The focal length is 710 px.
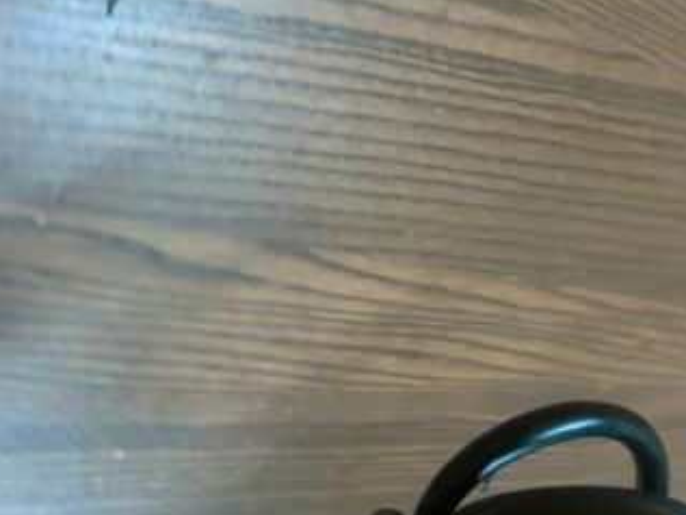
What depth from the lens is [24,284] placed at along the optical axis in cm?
23.6

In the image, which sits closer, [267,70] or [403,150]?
[267,70]

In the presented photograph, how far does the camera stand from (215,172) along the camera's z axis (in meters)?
0.255

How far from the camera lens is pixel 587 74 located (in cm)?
32.4

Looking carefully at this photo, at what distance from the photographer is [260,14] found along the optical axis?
0.819ft

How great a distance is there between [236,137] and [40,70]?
0.062 metres

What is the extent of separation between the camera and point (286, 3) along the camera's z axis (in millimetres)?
253

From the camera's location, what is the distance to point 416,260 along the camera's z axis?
0.303 meters

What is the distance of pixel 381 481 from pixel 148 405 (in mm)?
117

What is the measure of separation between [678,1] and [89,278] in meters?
0.302

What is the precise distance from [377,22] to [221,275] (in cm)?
11.1

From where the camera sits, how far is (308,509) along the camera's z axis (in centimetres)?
30.7

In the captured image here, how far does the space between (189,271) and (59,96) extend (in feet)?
0.224

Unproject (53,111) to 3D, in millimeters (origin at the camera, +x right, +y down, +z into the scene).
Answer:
(-85, -43, 228)

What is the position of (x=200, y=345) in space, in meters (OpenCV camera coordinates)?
(-0.051, 0.032, 0.267)

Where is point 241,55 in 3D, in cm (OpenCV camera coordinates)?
(-3.3, -6.8, 25.0)

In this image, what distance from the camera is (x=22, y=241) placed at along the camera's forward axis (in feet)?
0.763

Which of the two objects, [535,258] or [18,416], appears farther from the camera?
[535,258]

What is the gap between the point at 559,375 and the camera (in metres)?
0.364

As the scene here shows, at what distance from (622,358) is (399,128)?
20.3 centimetres

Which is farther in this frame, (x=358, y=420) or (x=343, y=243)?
(x=358, y=420)

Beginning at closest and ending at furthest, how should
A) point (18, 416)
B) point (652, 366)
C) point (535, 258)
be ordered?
point (18, 416) < point (535, 258) < point (652, 366)

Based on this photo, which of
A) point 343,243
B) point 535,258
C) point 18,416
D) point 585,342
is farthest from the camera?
point 585,342
